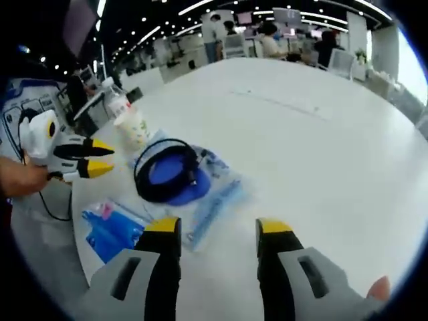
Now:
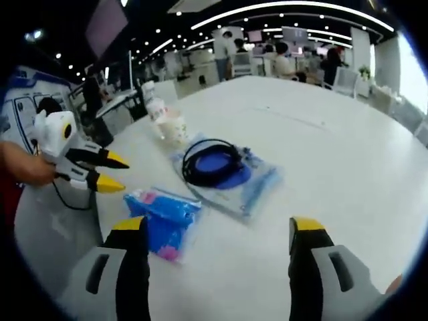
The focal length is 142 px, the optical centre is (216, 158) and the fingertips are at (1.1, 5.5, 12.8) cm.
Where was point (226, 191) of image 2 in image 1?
[177, 209]
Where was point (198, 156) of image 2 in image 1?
[153, 161]
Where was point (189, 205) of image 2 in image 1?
[137, 226]
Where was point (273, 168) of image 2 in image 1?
[238, 179]
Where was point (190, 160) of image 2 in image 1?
[144, 167]
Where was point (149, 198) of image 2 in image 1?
[107, 213]
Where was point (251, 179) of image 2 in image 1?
[209, 193]
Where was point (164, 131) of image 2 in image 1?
[121, 132]
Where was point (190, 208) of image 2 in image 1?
[137, 229]
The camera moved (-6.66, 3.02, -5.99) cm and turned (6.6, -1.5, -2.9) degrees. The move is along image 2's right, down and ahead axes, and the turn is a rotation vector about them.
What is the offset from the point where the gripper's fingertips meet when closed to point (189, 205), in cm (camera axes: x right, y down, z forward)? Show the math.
Match in image 1: (137, 226)
Lens distortion: too large to triangulate
Depth by eye ≈ 20.7 cm
Right of the camera ≈ -4.1 cm
Down from the camera ≈ 7.3 cm
Offset = (right, down, depth) - fingertips = (-4.1, 7.3, 20.7) - (1.1, 5.5, 12.8) = (-5.2, 1.8, 7.9) cm
Between the fingers? no
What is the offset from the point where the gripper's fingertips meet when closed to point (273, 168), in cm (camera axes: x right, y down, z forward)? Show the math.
Match in image 1: (238, 179)
Lens distortion: too large to triangulate
Depth by eye ≈ 22.4 cm
Right of the camera ≈ 9.6 cm
Down from the camera ≈ 1.7 cm
Offset = (right, down, depth) - fingertips = (9.6, 1.7, 22.4) - (1.1, 5.5, 12.8) = (8.5, -3.8, 9.6) cm
Between the fingers? no
